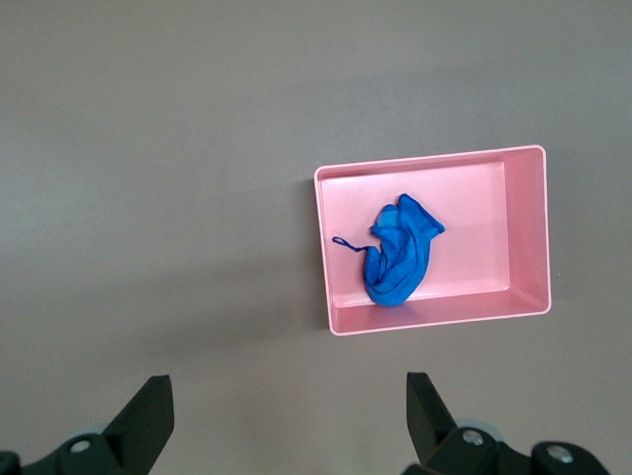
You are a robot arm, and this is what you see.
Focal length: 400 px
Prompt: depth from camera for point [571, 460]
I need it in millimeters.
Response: 92 millimetres

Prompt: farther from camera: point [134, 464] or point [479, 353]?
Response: point [479, 353]

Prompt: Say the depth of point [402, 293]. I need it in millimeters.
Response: 637 millimetres

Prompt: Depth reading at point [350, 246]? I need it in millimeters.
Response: 657 millimetres

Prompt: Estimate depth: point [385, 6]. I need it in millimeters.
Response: 612 millimetres

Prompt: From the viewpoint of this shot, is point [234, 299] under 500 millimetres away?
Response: no

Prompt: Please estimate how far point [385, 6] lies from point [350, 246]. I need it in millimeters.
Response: 380 millimetres

